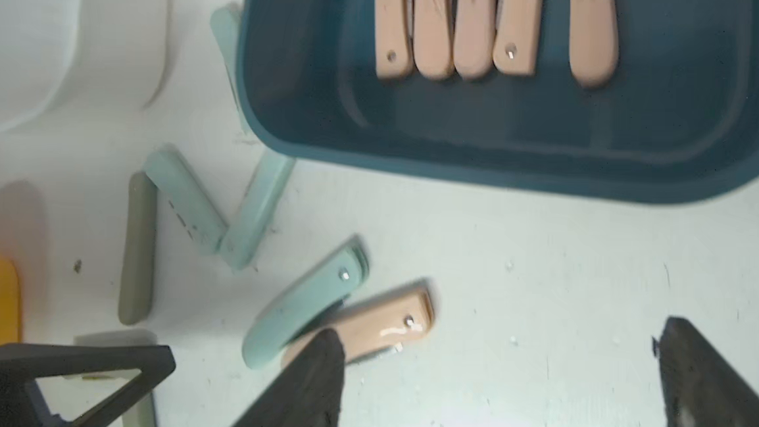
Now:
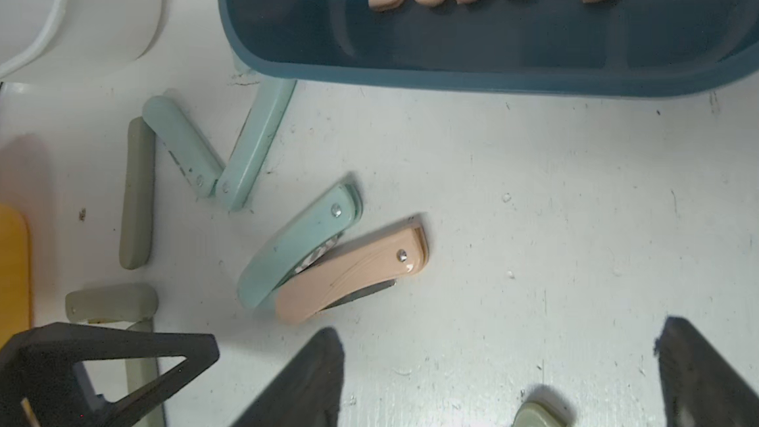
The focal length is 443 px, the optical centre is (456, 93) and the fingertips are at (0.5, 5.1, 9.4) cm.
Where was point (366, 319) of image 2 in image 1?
[372, 381]
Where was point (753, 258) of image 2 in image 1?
[739, 331]
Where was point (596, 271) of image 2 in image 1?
[595, 340]
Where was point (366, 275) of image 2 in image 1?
[372, 338]
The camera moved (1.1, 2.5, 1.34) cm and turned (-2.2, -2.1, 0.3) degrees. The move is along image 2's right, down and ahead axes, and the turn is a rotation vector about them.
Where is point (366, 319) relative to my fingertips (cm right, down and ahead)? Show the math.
In image 1: (372, 381)
Lens distortion: small, but non-square pixels can throw off triangulation
Estimated depth ≈ 22.1 cm
Right of the camera ≈ -4.5 cm
Down from the camera ≈ 10.6 cm
Offset = (right, down, depth) − fingertips = (-4.5, 10.6, 22.1) − (0.5, 5.1, 9.4) = (-5.0, 5.5, 12.7) cm
Is that point where the fingertips would close? no
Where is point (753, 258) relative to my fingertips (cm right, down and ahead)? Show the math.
In image 1: (739, 331)
Lens distortion: small, but non-square pixels can throw off triangulation
Estimated depth ≈ 15.9 cm
Right of the camera ≈ 10.6 cm
Down from the camera ≈ 5.5 cm
Offset = (right, down, depth) − fingertips = (10.6, 5.5, 15.9) − (0.5, 5.1, 9.4) = (10.1, 0.4, 6.5) cm
Is that point where the fingertips would close? no
